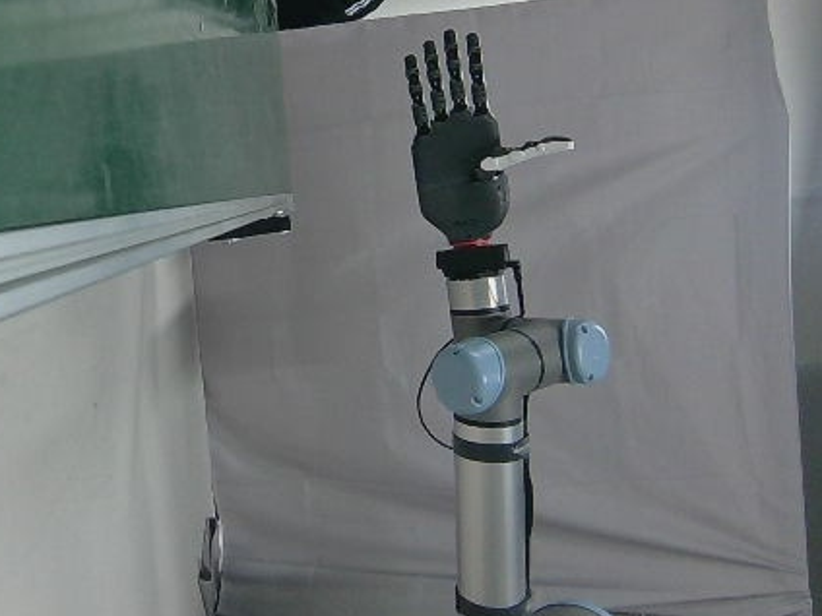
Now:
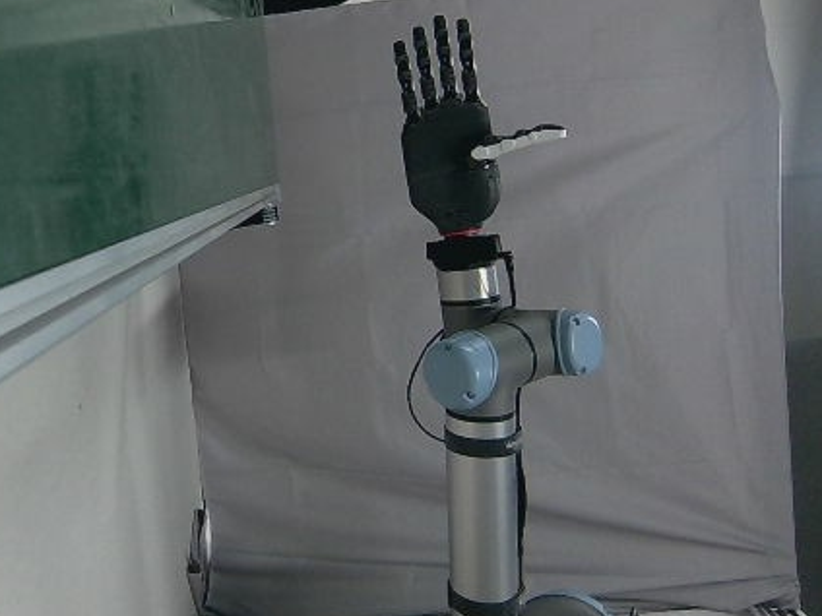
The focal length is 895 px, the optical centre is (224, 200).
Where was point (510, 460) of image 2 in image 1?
[518, 465]
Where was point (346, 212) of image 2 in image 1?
[358, 224]
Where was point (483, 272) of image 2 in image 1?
[492, 281]
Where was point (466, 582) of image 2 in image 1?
[473, 586]
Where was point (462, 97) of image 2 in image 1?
[472, 110]
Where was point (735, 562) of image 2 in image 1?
[747, 578]
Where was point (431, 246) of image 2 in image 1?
[440, 256]
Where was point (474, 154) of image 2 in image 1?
[483, 165]
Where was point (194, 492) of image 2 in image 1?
[206, 501]
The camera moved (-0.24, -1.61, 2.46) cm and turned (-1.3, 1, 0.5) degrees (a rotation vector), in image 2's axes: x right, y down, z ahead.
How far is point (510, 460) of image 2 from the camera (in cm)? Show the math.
Match in image 1: (518, 465)
Lens distortion: small
Without the rotation = (518, 465) rotated by (1.3, -1, -0.5) degrees = (501, 439)
Disparity in y = 439 − 460 = -21 px
Pixels from centre = 439 − 200 = 239 px
Depth = (focal length × move down − pixels from centre × move ahead) / disparity = (895 × (-1.61) − 239 × 2.46) / (-21) = (-1440.95 − 587.94) / (-21) = -2028.89 / (-21) = 96.6 cm
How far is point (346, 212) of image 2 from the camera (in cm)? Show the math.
Match in image 1: (358, 224)
Lens distortion: small
Without the rotation = (358, 224) rotated by (1.3, -1, -0.5) degrees = (342, 203)
Disparity in y = 203 − 212 = -9 px, too small to triangulate
Depth ≈ 142.4 cm
